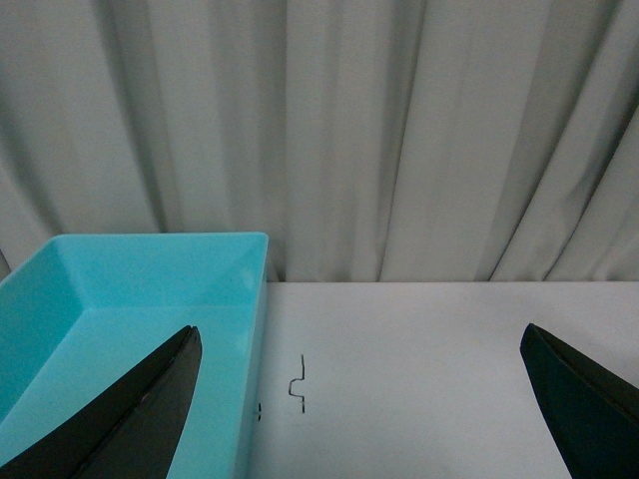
> Please determine how far apart the point at <255, 219> and the point at <208, 155> are. [centimeters]
Taking depth into account, the point at <255, 219> and the point at <208, 155> are 9.8 centimetres apart.
> Can you tell how far the point at <124, 342> is from the camera? [centimeters]
The z-distance from the camera to the point at <124, 342> is 44.4 centimetres.
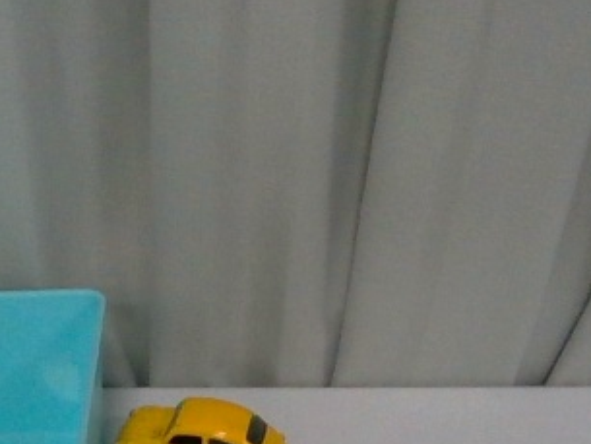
> Please determine how far apart the point at <409, 435> and the point at <175, 134> are. [centimeters]
Taking depth into account, the point at <409, 435> and the point at <175, 134> are 24.6 centimetres apart.
> Can you tell how far the blue bin located at <88, 417> is from the camera? [centimeters]
The z-distance from the camera to the blue bin located at <88, 417> is 34.5 centimetres.
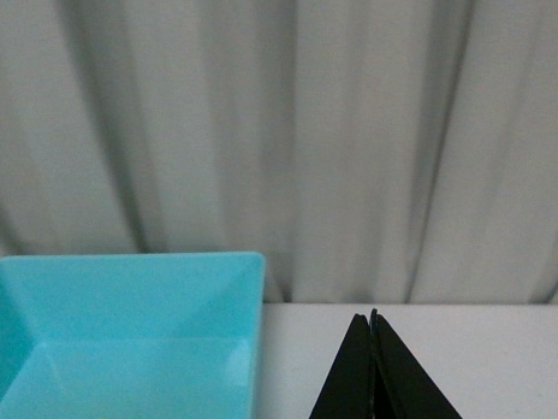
> Please determine how far apart the point at <254, 169> and the point at <129, 57> are. [centimeters]
Taking depth into account, the point at <254, 169> and the point at <129, 57> are 13.4 centimetres apart.
> Can you tell how far the point at <129, 57> is from the camera? [centimeters]
The z-distance from the camera to the point at <129, 57> is 38.4 centimetres.
